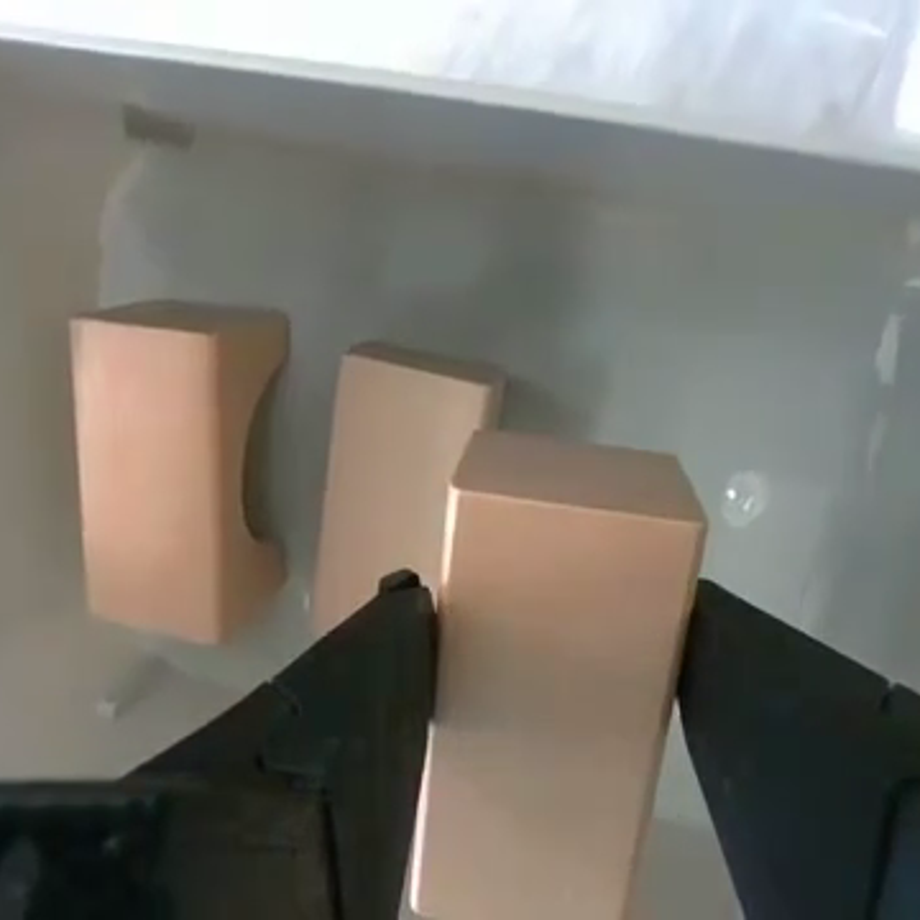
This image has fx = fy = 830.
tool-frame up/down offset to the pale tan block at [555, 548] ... up: 14mm
